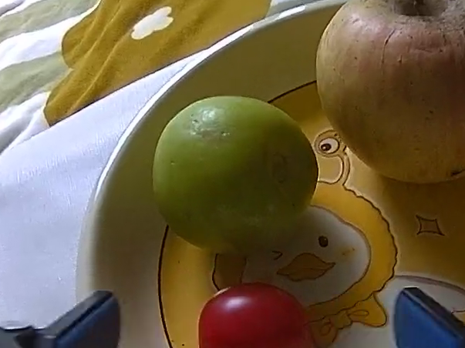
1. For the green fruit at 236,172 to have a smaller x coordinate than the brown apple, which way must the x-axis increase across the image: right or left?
right
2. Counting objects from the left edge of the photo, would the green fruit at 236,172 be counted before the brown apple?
yes
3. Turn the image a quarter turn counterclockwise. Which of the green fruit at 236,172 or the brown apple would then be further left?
the brown apple
